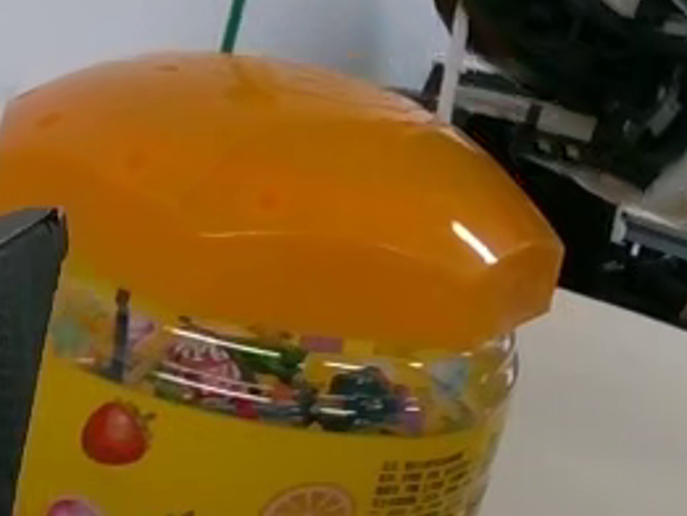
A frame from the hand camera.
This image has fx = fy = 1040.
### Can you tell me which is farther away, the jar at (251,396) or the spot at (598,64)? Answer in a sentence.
The farther one is the spot at (598,64).

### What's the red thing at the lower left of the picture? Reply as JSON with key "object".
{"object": "strawberry printed on a label"}

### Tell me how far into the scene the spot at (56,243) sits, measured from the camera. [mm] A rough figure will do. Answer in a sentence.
The depth is 102 millimeters.

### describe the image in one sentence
A close-up of a clear plastic jar with a big orange lid and a yellow fruit-print label, filled with colorful wrapped items, with dark equipment blurred in the background.

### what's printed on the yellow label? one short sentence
It has fruit pictures, including a strawberry and a citrus slice, plus a block of dark text.

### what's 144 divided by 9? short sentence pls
144 divided by 9 is 16.

